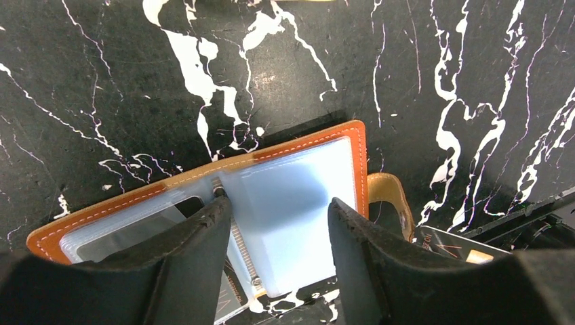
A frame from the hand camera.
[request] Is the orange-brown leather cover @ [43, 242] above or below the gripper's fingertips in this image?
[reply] below
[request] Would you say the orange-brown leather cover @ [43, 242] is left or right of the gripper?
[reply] left
